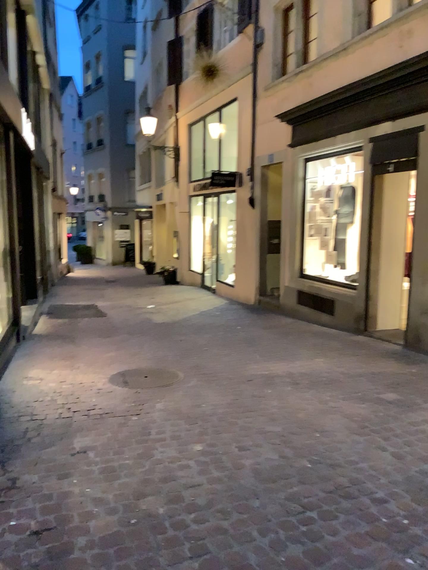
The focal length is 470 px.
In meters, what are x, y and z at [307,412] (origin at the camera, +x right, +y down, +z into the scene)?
(0.72, 1.01, 3.59)

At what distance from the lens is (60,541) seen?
2.06 metres

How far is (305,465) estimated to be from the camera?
274 cm

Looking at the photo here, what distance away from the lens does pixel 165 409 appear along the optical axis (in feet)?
12.0

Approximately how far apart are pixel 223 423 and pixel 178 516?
1159 mm

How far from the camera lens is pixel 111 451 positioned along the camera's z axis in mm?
2887

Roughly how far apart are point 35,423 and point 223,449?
135 cm

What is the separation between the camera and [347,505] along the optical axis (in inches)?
92.1

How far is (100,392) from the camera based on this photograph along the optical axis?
4031mm

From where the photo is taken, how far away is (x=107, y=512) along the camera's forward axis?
2.27m

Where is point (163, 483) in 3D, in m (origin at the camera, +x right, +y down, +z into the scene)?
(-0.27, 1.10, 2.54)

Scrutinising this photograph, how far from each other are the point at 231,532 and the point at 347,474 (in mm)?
842

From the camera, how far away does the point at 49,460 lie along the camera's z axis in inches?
109

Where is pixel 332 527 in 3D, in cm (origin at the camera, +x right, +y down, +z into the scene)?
(54, 114, 216)

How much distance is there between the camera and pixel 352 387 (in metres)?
4.15
